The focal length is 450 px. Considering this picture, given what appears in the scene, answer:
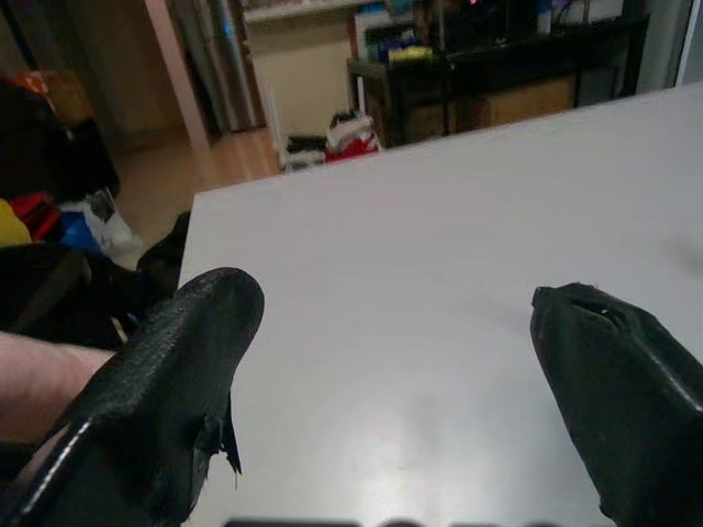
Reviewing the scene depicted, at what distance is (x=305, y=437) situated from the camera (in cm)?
25.1

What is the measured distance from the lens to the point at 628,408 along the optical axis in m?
0.071

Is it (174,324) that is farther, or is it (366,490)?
(366,490)

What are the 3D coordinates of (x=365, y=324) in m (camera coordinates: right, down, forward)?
(0.007, 0.046, 0.335)

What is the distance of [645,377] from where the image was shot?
0.068 metres

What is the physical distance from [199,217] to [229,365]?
21.16 inches

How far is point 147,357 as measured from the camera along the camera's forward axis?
0.212ft

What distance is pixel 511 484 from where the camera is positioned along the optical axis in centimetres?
20.9

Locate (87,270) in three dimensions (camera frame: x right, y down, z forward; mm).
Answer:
(-700, 21, 1156)

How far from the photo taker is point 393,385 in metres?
0.276

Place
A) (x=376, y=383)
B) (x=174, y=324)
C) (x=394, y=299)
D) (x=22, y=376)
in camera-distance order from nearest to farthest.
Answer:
(x=174, y=324)
(x=376, y=383)
(x=394, y=299)
(x=22, y=376)

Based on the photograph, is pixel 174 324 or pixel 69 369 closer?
pixel 174 324

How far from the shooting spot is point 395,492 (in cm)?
21.4

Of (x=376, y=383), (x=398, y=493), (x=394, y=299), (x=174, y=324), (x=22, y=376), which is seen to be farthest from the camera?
(x=22, y=376)

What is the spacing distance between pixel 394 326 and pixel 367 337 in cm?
2.2

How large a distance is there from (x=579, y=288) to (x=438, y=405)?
0.184 m

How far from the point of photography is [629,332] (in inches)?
2.84

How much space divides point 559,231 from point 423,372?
0.728ft

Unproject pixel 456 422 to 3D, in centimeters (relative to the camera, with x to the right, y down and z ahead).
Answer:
(5.5, 8.8, 24.5)

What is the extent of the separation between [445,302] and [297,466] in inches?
6.58

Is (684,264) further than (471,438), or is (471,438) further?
(684,264)

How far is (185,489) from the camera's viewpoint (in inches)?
2.74

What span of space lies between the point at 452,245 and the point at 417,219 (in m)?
0.073
